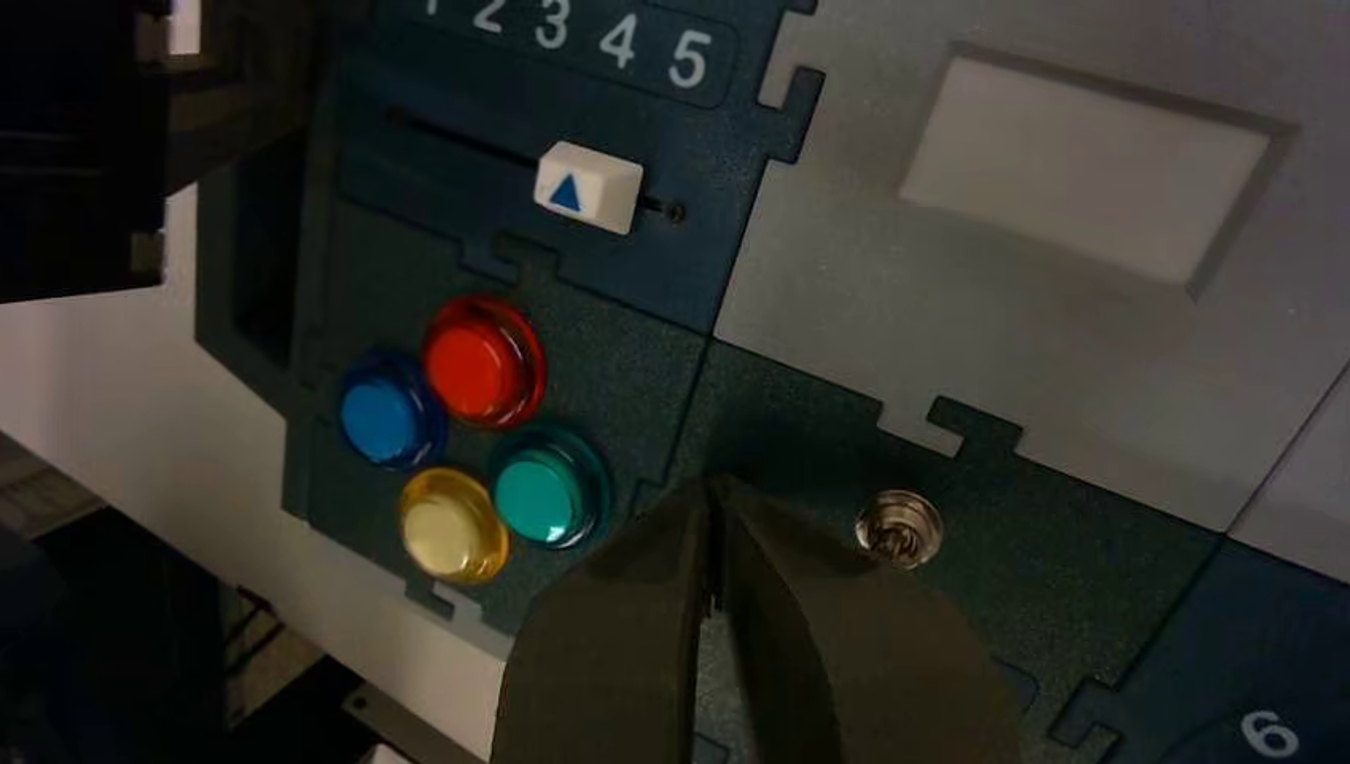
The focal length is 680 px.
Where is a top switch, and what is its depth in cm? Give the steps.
Location: (900, 530)
Endpoints: (861, 509), (940, 544)
Span in pixels = sqrt((940 - 861)^2 + (544 - 509)^2) = 86 px
Real span ≈ 1.7 cm
Depth = focal length * real span / span in pixels = 680 * 1.7 / 86 = 13.4 cm
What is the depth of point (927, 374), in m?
0.129
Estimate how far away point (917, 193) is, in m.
0.121
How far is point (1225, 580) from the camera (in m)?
0.120
